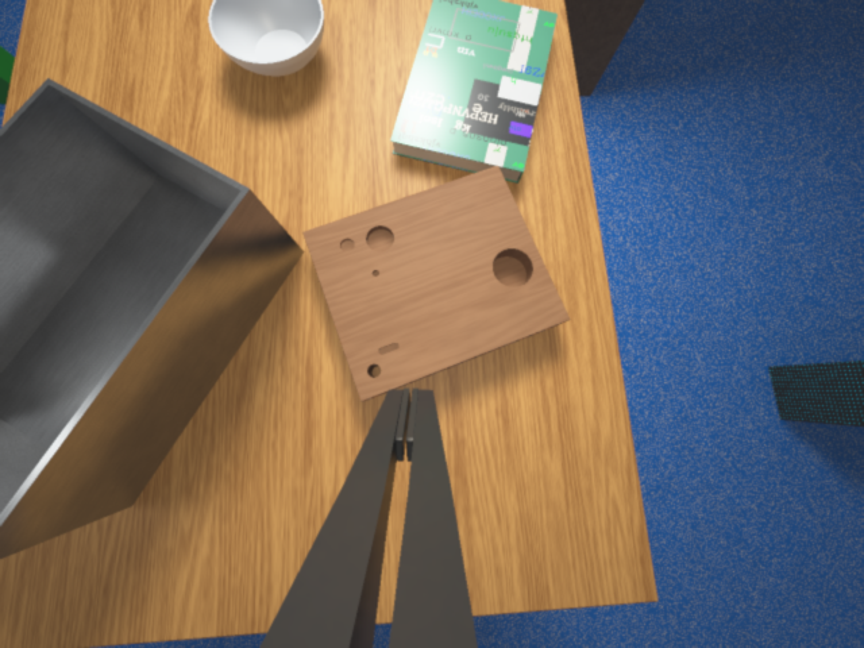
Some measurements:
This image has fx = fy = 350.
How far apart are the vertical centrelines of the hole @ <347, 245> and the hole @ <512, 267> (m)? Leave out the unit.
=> 0.164
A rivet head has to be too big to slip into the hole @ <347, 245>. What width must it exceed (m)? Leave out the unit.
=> 0.014
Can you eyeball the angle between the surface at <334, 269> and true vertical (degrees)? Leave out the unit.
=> 90
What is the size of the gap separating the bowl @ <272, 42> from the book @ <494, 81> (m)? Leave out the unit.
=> 0.104
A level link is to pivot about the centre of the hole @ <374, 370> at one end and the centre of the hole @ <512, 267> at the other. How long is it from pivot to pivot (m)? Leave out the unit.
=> 0.166
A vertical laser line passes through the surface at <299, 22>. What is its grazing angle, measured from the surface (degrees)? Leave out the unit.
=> 51
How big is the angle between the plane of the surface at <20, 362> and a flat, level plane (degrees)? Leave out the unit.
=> 1
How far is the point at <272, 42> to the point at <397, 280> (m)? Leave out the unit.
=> 0.346
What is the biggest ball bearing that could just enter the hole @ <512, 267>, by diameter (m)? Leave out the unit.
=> 0.040
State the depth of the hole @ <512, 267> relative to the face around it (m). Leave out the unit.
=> 0.022
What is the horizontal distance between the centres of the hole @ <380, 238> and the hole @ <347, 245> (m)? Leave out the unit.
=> 0.033
